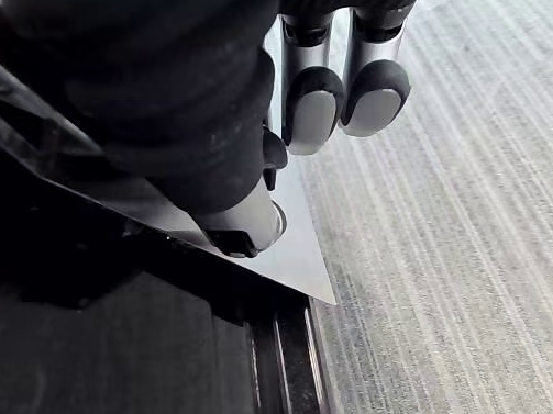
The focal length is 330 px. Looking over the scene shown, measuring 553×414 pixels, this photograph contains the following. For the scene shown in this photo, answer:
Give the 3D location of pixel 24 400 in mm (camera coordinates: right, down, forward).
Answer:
(-102, 78, 121)

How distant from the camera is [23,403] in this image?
0.12 m

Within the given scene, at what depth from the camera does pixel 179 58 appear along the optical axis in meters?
0.04

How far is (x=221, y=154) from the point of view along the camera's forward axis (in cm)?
6.2

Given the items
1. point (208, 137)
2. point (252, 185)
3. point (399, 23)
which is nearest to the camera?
point (208, 137)

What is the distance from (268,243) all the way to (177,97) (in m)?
0.07

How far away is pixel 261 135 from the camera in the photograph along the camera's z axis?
0.07 m

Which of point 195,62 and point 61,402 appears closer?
point 195,62

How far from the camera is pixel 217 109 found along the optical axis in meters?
0.06

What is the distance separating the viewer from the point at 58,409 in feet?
0.42

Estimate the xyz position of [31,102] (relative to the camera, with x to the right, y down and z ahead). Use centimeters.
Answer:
(-6.8, -2.9, 8.6)

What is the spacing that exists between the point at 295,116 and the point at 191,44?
0.291ft

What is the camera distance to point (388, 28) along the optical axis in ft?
0.38

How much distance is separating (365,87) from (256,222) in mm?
70

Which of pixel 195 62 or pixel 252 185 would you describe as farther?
pixel 252 185

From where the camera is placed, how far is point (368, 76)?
0.13 meters

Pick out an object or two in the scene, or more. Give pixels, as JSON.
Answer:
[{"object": "open door", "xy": [118, 381]}]

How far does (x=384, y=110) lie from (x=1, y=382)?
187 millimetres
